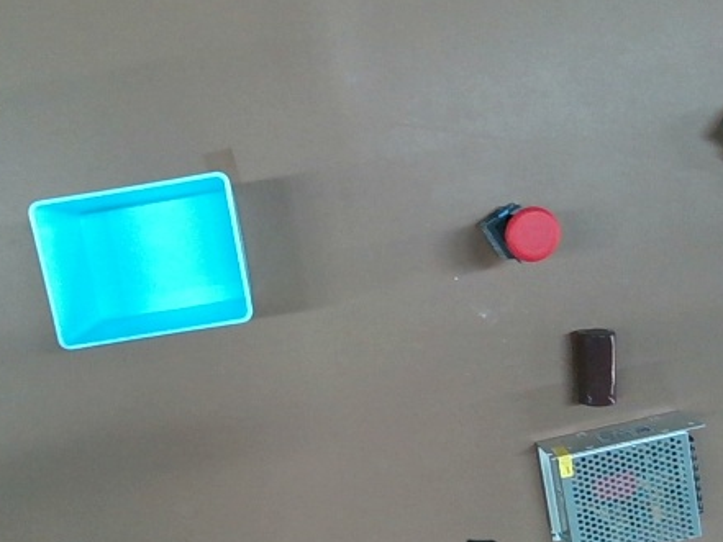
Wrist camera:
For this image, determine the depth of the red button @ (530, 234).
A. 0.291 meters
B. 0.455 meters
B
Quick one: depth of point (581, 393)?
A. 0.305 meters
B. 0.096 meters
C. 0.172 meters
D. 0.542 meters
D
Distance of the cyan box @ (138, 262) from the lens?
A. 0.512 meters
B. 0.354 meters
A
Let me know the depth of point (36, 482).
A. 0.316 meters
B. 0.115 meters
C. 0.523 meters
D. 0.190 meters
C
I'm wondering how far point (687, 74) is from the cyan box @ (138, 262).
A. 0.238 meters
B. 0.467 meters
B
How far into the scene is point (364, 354), counting from the camera?
A. 0.919 meters
B. 0.535 meters
B
Does the gap between the lens and point (81, 138) exceed 0.2 meters?
A. No
B. Yes
B
